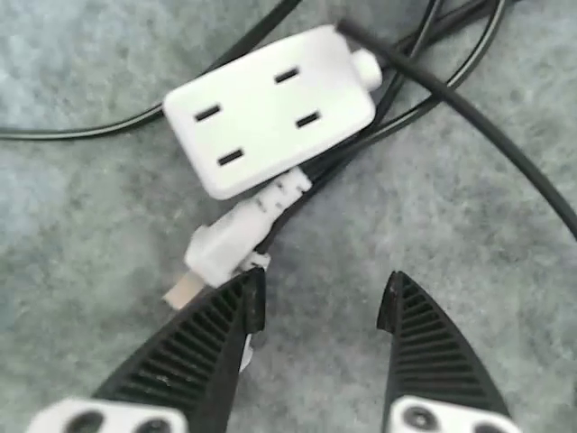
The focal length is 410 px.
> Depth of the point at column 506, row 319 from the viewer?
approximately 0.133 m
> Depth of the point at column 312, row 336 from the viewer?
approximately 0.134 m
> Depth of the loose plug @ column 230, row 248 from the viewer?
approximately 0.115 m
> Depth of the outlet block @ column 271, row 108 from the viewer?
approximately 0.102 m
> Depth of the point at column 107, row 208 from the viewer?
approximately 0.127 m
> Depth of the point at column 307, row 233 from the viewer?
approximately 0.128 m
